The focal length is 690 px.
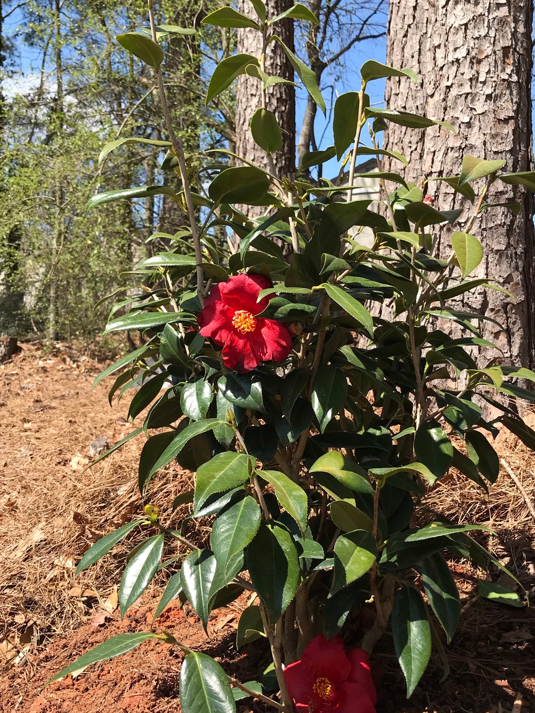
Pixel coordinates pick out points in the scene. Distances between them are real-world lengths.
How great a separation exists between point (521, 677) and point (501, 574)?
335mm

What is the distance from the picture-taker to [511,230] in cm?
225

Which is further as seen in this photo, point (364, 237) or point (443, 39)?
point (364, 237)

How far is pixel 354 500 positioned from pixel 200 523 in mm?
1153

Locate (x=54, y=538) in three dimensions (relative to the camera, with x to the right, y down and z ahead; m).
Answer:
(-0.72, 0.61, 2.32)

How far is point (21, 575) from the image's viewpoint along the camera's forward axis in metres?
2.23

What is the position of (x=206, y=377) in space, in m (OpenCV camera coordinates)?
(-0.11, 0.04, 1.21)

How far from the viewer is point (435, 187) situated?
2263 millimetres

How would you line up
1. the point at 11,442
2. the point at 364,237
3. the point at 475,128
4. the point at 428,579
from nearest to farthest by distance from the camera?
the point at 428,579 < the point at 475,128 < the point at 11,442 < the point at 364,237

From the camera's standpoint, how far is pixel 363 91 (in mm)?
1309

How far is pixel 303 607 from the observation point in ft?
4.45

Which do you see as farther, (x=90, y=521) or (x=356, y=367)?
(x=90, y=521)

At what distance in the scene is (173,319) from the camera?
3.84 ft

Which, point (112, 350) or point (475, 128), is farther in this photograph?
point (112, 350)

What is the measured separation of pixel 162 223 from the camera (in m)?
7.14

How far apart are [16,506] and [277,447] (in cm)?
185

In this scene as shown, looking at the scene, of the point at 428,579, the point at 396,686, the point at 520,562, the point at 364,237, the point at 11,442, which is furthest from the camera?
the point at 364,237

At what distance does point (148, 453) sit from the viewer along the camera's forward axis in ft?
4.51

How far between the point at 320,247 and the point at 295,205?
0.52 feet

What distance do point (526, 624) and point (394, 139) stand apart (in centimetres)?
165

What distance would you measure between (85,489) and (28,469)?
693 millimetres

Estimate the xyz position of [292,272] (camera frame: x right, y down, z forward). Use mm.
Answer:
(46, -154, 1248)

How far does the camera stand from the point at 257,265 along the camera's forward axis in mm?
1245
